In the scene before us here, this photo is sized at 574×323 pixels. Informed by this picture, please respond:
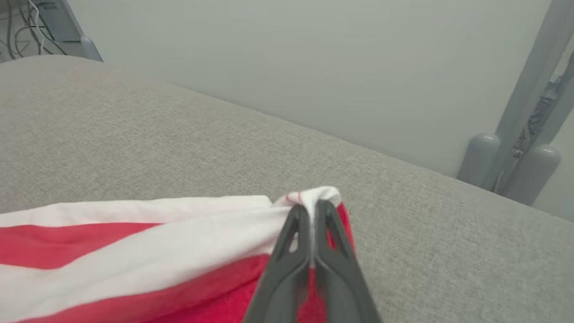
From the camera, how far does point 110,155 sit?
0.27m

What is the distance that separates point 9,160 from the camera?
28.3 cm

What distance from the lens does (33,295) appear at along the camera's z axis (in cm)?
15.8

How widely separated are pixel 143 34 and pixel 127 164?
540mm

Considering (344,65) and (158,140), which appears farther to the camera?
(344,65)

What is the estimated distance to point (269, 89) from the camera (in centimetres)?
62.3

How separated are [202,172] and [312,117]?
387 millimetres

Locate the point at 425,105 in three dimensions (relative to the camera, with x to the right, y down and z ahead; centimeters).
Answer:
(20.5, -8.3, 45.6)

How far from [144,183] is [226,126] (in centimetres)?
9.3

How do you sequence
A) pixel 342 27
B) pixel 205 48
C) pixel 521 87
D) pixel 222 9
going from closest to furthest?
pixel 521 87
pixel 342 27
pixel 222 9
pixel 205 48

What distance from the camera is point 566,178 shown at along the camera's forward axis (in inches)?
15.76

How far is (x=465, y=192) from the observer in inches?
8.12

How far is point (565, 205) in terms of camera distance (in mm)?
421

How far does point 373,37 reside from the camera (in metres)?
0.44

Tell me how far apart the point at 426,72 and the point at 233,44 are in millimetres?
359

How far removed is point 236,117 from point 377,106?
27.8 centimetres

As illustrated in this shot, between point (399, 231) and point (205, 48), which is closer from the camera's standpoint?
point (399, 231)

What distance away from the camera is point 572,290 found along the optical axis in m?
0.14

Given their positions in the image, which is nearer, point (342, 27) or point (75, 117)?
point (75, 117)

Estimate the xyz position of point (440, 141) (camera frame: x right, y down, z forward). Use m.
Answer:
(0.238, -0.031, 0.474)

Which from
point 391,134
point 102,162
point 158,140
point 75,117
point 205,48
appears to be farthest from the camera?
point 205,48

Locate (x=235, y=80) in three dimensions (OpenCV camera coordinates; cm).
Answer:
(-10.6, -16.7, 66.8)

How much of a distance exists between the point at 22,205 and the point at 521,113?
52.4 centimetres
